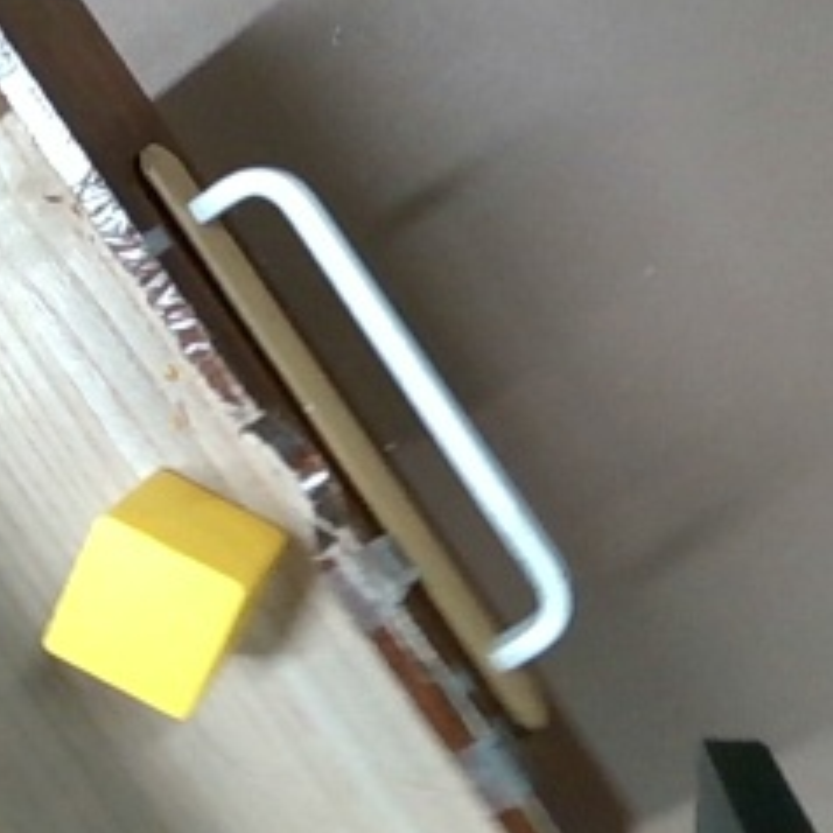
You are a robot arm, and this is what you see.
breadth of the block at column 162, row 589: 0.052 meters
